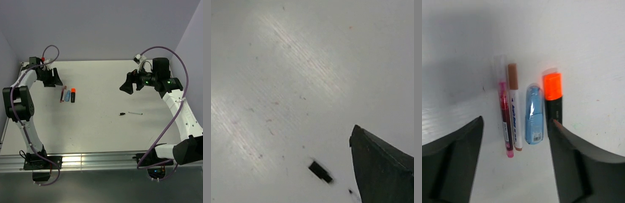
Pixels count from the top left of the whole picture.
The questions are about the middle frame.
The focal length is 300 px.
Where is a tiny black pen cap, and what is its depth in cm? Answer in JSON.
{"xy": [320, 172], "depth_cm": 39.4}
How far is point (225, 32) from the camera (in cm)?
48.0
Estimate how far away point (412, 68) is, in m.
0.389
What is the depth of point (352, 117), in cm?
40.0
